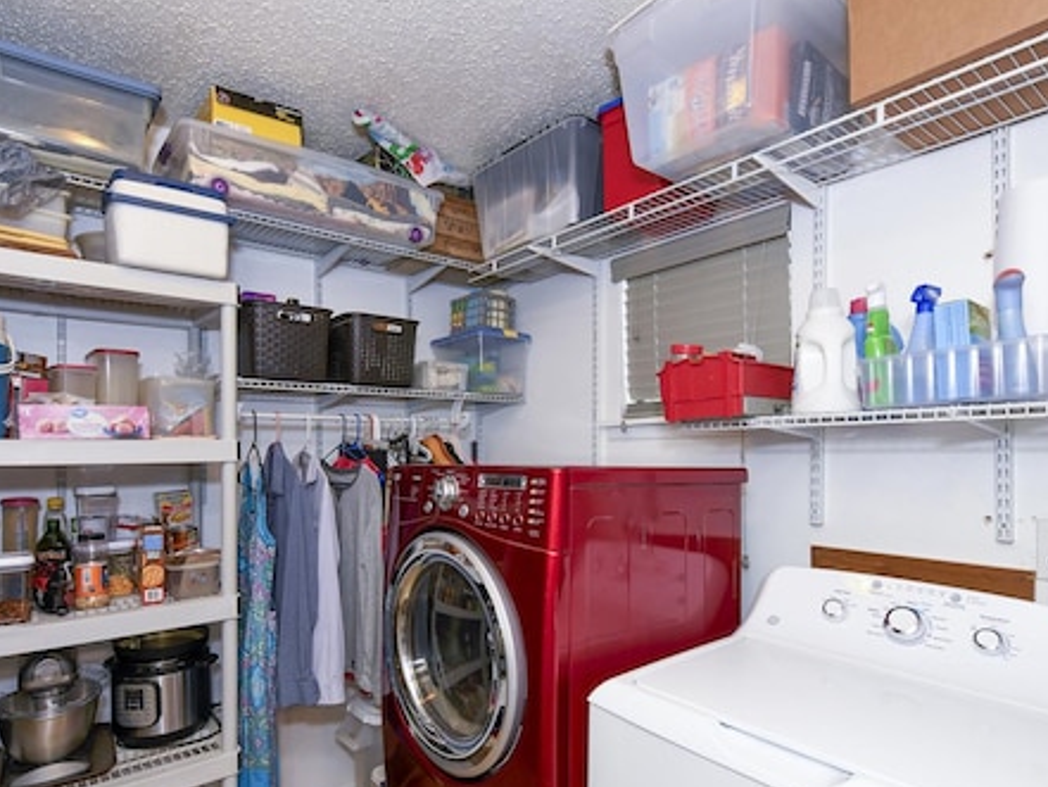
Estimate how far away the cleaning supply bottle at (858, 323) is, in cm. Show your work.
Endpoints: (861, 295), (857, 356)
True size: about 14.5 cm
Size in the image = sqrt((861 - 857)^2 + (356 - 295)^2) = 61 px
Focal length: about 620 px
Distance = focal length * true size / size in the image = 620 * 14.5 / 61 = 147.4 cm
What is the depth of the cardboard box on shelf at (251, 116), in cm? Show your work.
Endpoints: (203, 100), (304, 131)
True size: about 31.6 cm
Size in the image = sqrt((304 - 203)^2 + (131 - 100)^2) = 106 px
Distance = focal length * true size / size in the image = 620 * 31.6 / 106 = 184.8 cm
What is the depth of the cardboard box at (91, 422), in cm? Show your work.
Endpoints: (16, 420), (150, 422)
True size: about 34.6 cm
Size in the image = sqrt((150 - 16)^2 + (422 - 420)^2) = 134 px
Distance = focal length * true size / size in the image = 620 * 34.6 / 134 = 160.1 cm
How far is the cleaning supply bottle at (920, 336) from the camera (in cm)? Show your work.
Endpoints: (926, 283), (916, 403)
True size: about 25.1 cm
Size in the image = sqrt((926 - 916)^2 + (403 - 283)^2) = 120 px
Distance = focal length * true size / size in the image = 620 * 25.1 / 120 = 129.7 cm
